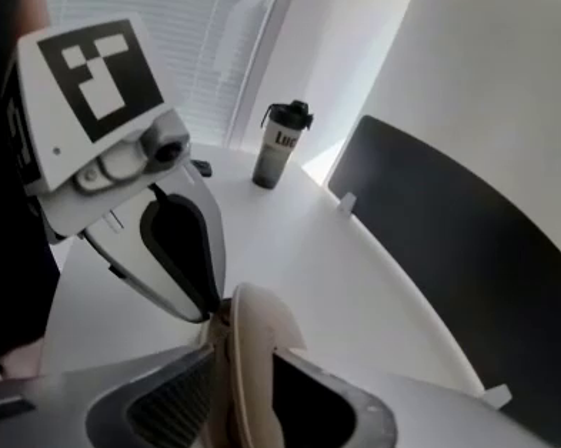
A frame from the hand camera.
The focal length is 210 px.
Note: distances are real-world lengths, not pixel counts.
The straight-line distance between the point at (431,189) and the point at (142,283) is 49.0 cm.
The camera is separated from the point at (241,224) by 38.6 cm.
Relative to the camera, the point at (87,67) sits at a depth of 6.1 cm.
